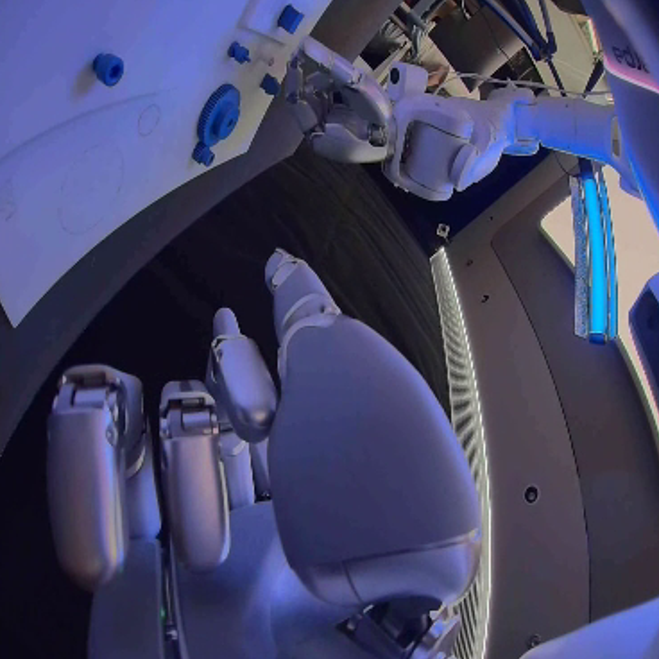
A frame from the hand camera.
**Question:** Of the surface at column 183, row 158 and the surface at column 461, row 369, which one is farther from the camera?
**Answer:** surface at column 461, row 369

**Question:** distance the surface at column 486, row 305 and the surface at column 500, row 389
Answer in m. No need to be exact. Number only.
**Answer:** 0.7

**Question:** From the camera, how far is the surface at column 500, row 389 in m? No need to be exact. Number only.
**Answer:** 1.5

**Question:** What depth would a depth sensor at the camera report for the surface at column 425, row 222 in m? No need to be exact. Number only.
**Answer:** 2.5

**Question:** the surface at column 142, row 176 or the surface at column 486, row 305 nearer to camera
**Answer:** surface at column 142, row 176

